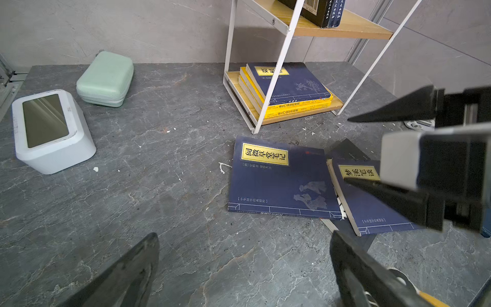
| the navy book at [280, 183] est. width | 0.185 m |
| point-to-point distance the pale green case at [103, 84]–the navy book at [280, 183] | 0.392 m |
